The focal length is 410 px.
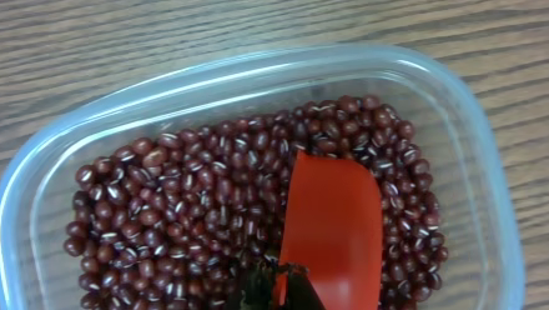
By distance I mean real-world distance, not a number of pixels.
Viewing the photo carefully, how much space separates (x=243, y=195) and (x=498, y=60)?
0.147 meters

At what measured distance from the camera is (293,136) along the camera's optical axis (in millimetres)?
161

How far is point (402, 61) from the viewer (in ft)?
0.409

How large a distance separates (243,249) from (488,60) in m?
0.153

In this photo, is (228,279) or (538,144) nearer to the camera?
(228,279)

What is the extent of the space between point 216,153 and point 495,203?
0.098 meters

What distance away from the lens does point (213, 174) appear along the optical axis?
0.509ft

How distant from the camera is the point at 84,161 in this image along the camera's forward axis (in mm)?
142

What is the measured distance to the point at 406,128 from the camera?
0.156 m

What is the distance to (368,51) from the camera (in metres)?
0.123

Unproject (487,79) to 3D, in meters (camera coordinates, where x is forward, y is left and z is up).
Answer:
(0.200, -0.108, 0.038)

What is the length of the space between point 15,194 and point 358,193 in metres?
0.102

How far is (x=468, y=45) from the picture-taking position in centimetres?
20.0

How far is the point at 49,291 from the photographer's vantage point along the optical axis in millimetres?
192

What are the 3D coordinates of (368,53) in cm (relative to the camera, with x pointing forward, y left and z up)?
(12.3, -2.9, 3.1)

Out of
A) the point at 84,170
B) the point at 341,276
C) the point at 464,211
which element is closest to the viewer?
the point at 341,276

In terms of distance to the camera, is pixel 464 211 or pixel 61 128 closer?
pixel 61 128

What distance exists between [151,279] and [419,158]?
113 millimetres

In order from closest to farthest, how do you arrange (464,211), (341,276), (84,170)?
(341,276), (84,170), (464,211)

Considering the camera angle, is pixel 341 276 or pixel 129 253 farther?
pixel 129 253

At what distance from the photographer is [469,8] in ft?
0.657

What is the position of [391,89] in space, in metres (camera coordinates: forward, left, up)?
(0.162, -0.047, 0.027)

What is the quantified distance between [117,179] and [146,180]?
0.010m
